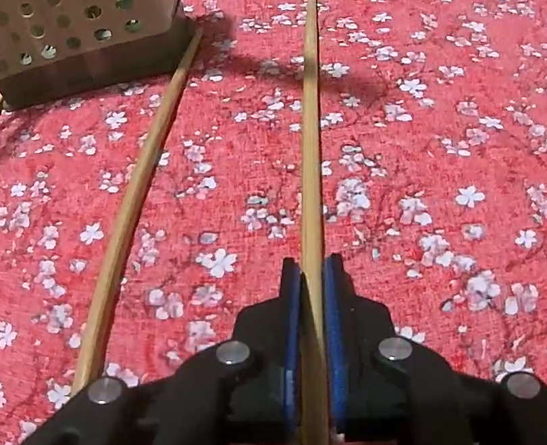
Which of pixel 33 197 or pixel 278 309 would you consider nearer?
pixel 278 309

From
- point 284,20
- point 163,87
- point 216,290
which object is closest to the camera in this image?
point 216,290

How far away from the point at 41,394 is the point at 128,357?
4.0cm

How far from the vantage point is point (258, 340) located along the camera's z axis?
0.085m

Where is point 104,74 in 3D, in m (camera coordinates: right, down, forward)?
(-0.097, -0.079, 0.209)

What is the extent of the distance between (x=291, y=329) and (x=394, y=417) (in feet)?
0.100

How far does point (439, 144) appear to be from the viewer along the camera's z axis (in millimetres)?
157

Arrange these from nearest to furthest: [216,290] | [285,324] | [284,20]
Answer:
1. [285,324]
2. [216,290]
3. [284,20]

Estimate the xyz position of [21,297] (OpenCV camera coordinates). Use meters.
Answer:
(-0.103, 0.033, 0.145)

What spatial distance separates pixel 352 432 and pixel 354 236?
82mm

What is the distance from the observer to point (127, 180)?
169 millimetres

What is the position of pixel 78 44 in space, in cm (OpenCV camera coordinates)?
(-10.7, -9.1, 19.1)

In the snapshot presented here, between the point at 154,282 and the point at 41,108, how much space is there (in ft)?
0.491

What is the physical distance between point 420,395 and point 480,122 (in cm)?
13.7

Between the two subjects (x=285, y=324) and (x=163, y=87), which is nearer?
(x=285, y=324)

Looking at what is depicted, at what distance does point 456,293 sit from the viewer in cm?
12.2

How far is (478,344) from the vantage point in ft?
0.368

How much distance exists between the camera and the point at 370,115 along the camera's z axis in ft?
0.561

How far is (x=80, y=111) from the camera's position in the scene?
0.672ft

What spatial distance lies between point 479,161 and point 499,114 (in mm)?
33

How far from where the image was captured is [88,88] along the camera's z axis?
8.44 inches

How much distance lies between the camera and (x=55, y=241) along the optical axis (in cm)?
15.8

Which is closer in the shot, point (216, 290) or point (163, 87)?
point (216, 290)
